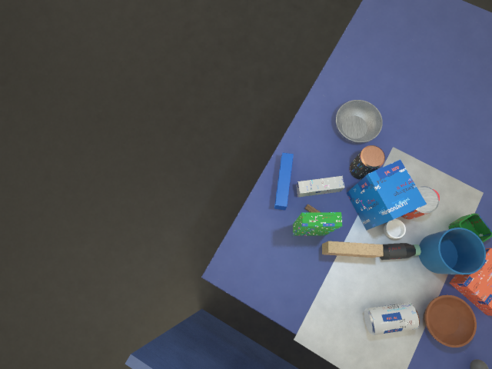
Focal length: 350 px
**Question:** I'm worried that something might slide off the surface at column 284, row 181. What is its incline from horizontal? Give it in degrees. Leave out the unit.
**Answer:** 0

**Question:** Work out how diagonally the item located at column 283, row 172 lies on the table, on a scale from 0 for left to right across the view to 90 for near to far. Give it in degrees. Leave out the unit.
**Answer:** 81

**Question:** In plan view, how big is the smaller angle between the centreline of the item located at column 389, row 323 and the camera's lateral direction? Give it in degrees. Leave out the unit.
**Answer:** 8

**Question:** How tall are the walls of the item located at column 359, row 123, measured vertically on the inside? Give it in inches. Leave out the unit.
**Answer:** 1.8

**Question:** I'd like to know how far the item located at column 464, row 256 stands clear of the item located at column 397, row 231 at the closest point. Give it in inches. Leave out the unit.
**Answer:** 2.2

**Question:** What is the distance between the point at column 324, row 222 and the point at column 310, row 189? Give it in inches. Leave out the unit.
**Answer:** 7.5

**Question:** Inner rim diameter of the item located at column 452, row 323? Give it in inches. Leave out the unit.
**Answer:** 4.6

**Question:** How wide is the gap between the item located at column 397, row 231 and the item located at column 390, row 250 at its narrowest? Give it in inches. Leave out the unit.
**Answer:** 0.5

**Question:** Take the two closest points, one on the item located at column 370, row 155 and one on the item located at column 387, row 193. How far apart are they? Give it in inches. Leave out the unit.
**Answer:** 0.6

